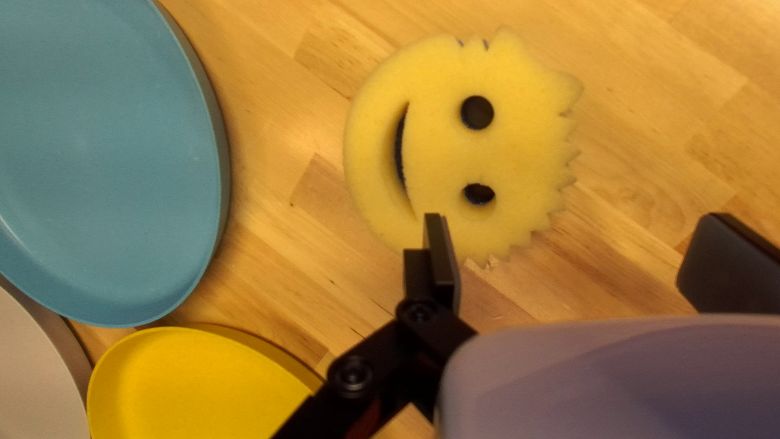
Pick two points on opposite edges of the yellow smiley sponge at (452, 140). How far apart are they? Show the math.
Physical span: about 9.5 cm
Edges: (346, 126), (573, 158)
Span in the image = sqrt((573 - 346)^2 + (158 - 126)^2) = 229 px
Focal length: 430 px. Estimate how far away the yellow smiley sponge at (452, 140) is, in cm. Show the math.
Depth = focal length * physical span / span in the image = 430 * 9.5 / 229 = 17.8 cm
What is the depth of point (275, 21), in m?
0.229
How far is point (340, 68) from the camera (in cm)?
22.5
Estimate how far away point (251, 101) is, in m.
0.247
